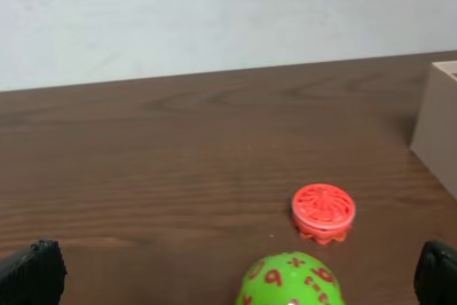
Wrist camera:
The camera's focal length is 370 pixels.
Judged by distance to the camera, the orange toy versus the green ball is farther.
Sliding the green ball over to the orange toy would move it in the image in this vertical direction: up.
